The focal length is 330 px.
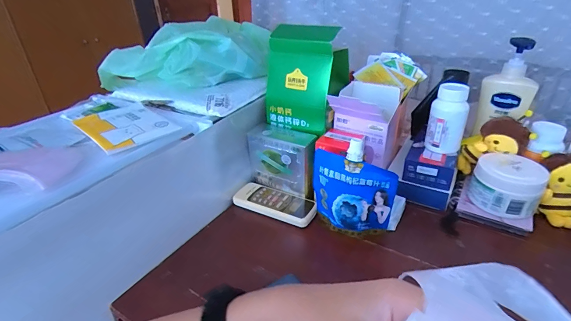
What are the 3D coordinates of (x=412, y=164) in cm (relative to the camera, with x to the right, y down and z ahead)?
(19.8, 0.6, 51.2)

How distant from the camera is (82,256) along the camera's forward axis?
331mm

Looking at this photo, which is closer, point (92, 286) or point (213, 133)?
point (92, 286)

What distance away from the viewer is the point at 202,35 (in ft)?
1.82

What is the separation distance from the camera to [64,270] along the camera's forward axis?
31.7 cm

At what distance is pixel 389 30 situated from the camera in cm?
69.1

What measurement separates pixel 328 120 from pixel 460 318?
1.323 feet

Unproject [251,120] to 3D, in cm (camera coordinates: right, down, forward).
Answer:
(-5.6, -6.4, 53.0)

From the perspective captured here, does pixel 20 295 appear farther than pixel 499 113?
No

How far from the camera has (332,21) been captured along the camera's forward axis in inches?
29.25

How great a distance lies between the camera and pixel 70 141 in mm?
416

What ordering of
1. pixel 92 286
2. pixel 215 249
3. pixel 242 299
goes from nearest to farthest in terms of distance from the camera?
1. pixel 242 299
2. pixel 92 286
3. pixel 215 249

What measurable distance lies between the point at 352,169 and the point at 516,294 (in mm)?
266

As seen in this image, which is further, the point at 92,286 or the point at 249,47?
the point at 249,47

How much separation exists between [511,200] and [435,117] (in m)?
0.15

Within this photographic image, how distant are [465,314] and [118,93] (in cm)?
61.1

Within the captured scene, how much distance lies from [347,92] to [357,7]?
0.26m

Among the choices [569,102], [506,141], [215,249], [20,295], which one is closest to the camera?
[20,295]

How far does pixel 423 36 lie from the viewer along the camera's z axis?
26.24 inches

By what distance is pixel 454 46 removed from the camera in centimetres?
64.2

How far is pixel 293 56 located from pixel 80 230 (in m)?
0.35

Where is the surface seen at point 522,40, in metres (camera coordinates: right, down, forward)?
(0.352, -0.179, 0.488)

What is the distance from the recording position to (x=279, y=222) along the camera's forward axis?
19.01 inches
